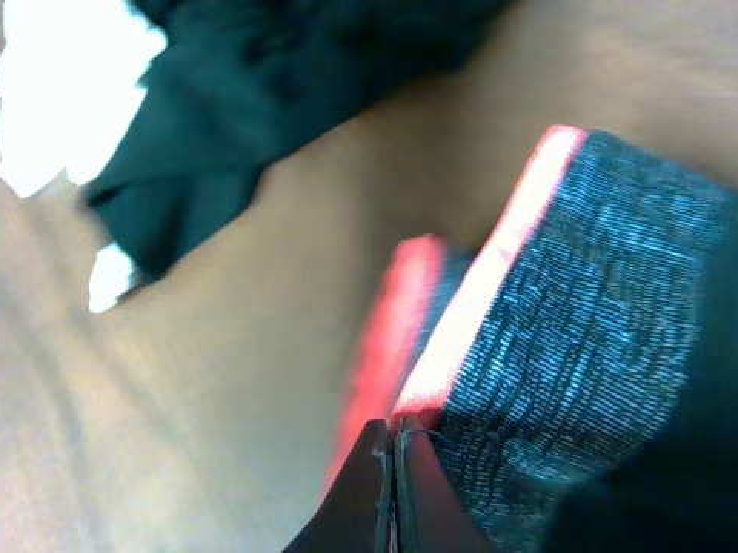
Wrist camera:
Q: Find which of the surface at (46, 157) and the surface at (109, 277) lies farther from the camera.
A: The surface at (46, 157)
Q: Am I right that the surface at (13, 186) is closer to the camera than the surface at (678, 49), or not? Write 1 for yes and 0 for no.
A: 0
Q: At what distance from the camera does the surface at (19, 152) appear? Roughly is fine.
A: 17 inches
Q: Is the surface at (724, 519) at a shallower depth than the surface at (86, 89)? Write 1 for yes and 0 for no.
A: 1
